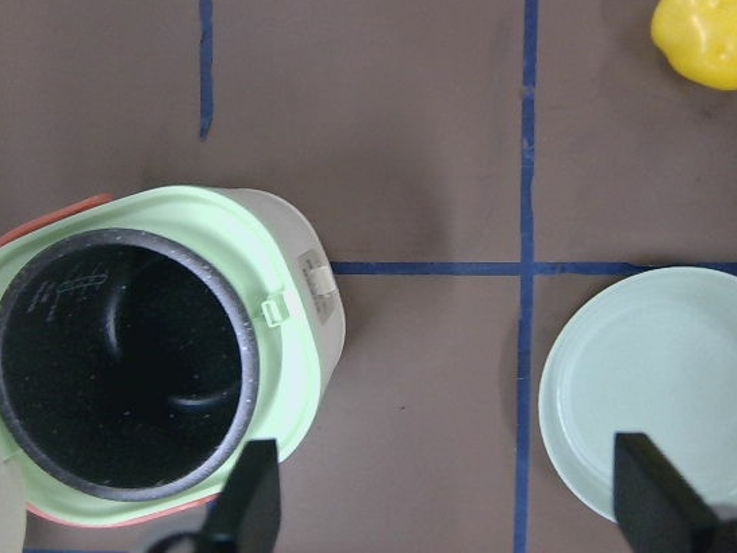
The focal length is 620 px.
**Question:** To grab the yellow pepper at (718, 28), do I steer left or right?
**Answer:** right

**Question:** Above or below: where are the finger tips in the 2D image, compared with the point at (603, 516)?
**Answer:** above

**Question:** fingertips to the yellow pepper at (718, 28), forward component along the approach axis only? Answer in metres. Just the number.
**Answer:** 0.268

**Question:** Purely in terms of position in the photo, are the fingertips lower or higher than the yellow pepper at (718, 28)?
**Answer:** lower

